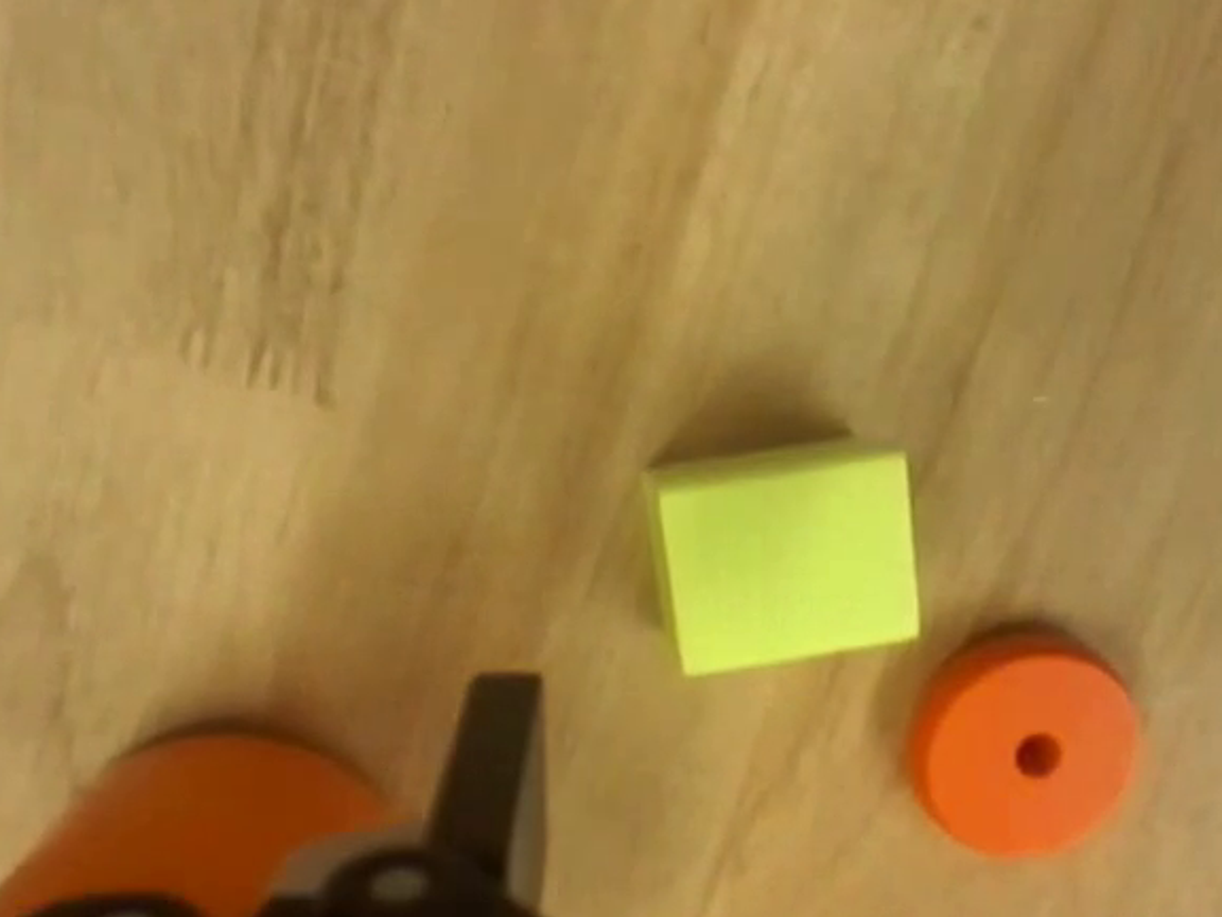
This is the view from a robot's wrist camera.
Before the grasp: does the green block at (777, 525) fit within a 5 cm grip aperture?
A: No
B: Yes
B
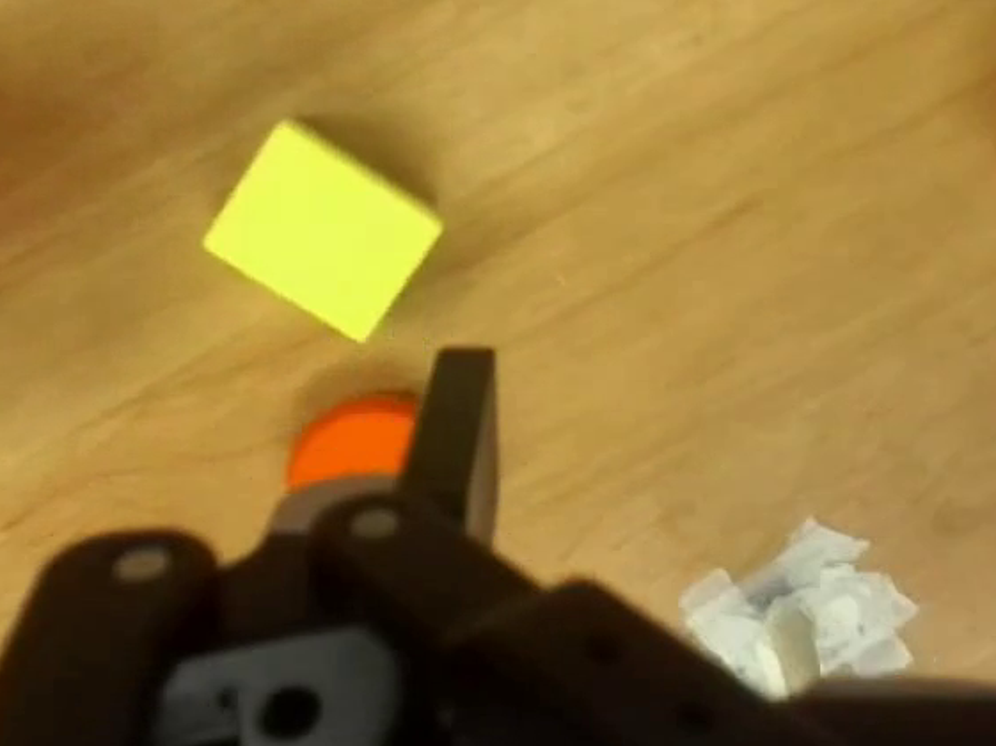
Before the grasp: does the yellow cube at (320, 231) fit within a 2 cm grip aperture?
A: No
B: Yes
A
